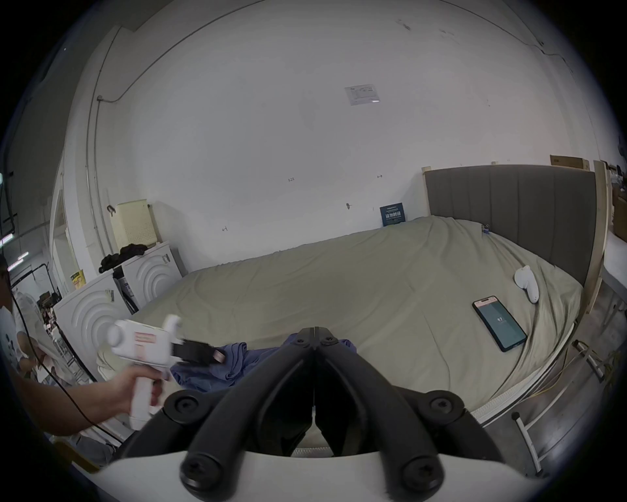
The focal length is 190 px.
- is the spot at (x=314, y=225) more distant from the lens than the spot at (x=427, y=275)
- yes
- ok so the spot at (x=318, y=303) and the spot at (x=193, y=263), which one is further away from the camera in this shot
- the spot at (x=193, y=263)
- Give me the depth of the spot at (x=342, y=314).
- 48.4 cm
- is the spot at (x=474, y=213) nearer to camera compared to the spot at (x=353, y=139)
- yes
